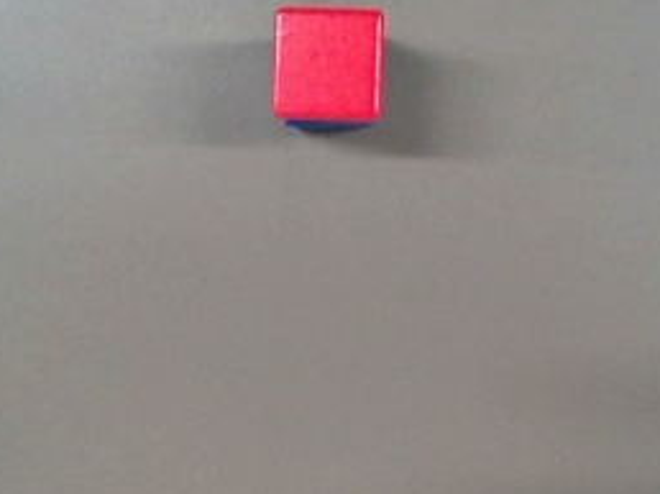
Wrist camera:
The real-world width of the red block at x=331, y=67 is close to 5 cm.
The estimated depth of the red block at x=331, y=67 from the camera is 46 cm.
